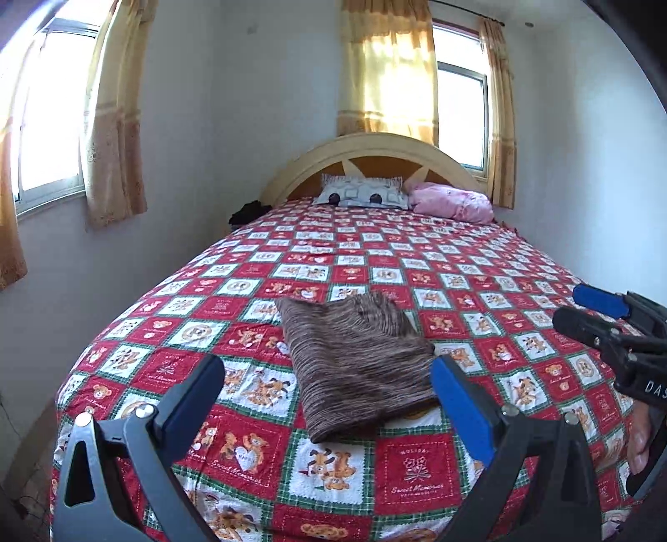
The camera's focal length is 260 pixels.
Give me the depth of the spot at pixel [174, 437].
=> 6.1cm, roughly.
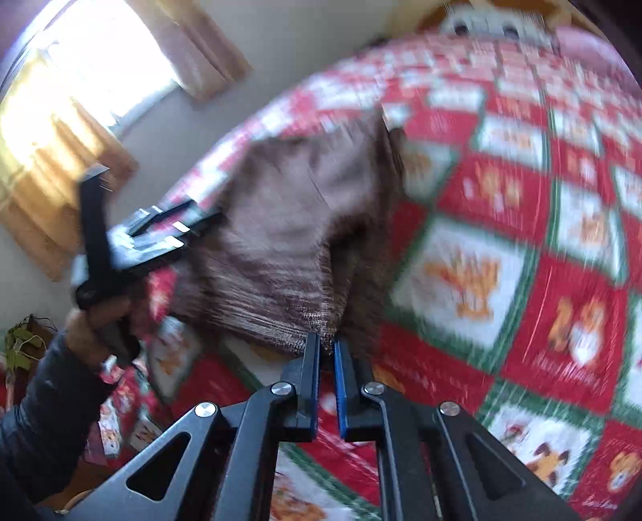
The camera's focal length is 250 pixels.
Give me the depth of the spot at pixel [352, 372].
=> 8.8cm, roughly.
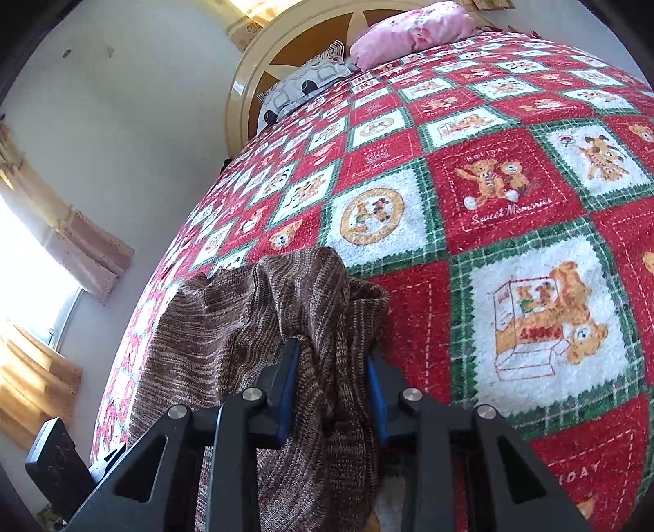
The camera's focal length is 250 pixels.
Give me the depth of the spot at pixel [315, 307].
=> 10.8cm, roughly.
